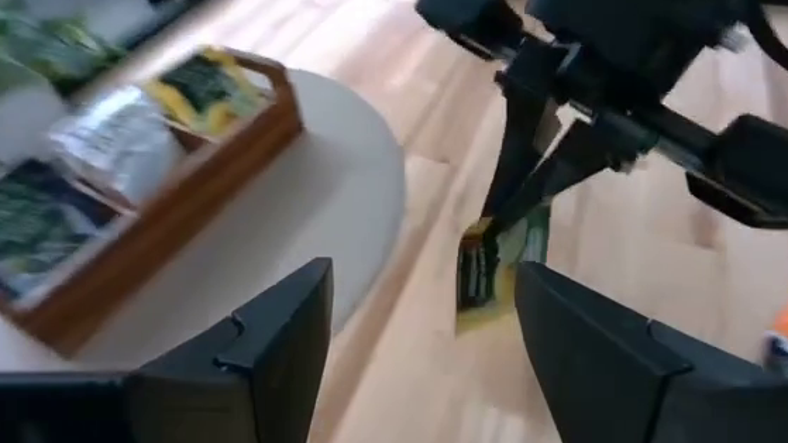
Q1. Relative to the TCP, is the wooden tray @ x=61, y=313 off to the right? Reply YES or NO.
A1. NO

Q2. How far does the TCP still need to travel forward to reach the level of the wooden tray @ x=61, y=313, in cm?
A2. ~12.6 cm

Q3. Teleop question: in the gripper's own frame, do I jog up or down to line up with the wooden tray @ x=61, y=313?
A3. down

